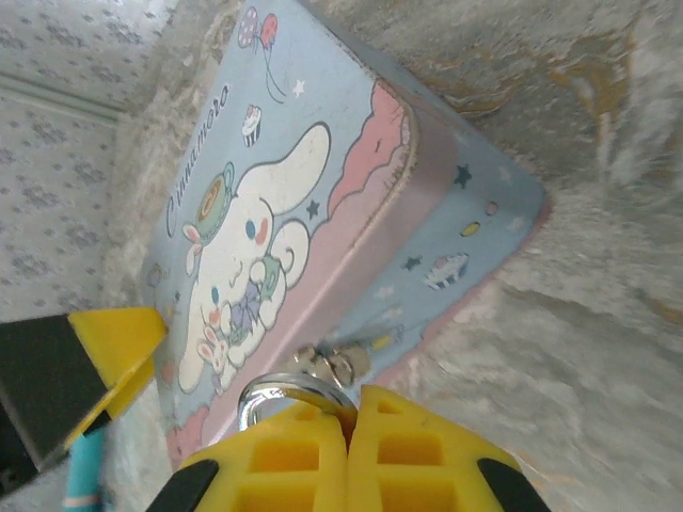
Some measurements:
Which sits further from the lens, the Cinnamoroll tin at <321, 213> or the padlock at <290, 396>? The Cinnamoroll tin
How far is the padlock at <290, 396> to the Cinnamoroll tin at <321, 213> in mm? 52 millimeters
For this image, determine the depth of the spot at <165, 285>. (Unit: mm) 207 millimeters
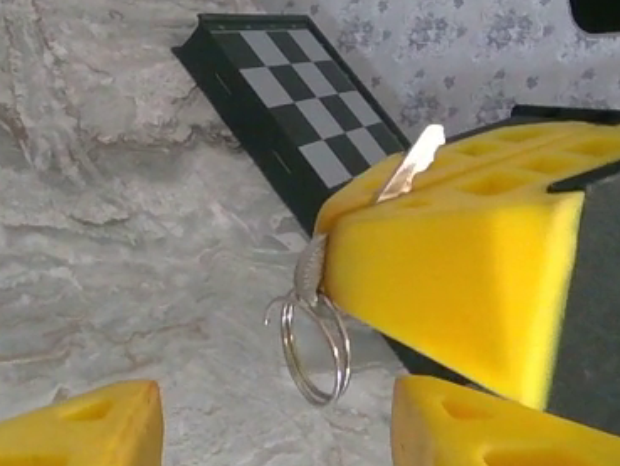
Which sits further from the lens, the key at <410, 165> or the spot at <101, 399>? The key at <410, 165>
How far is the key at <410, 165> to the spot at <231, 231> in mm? 348 millimeters
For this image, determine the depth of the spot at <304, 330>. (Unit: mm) 454 millimeters
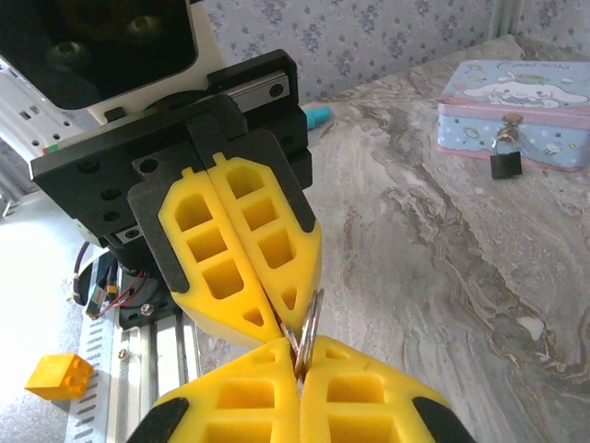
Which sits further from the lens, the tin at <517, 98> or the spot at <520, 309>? The tin at <517, 98>
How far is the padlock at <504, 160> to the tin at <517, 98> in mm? 75 millimeters
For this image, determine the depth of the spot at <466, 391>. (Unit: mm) 283 millimeters
